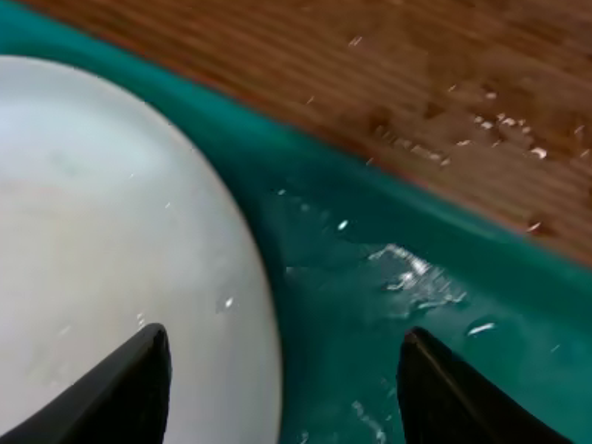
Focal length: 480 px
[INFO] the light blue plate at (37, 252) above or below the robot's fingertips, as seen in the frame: above
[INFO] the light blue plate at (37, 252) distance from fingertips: 10 centimeters
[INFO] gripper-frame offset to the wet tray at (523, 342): right 7 centimeters, down 3 centimeters and forward 4 centimeters
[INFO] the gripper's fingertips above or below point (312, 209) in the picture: below
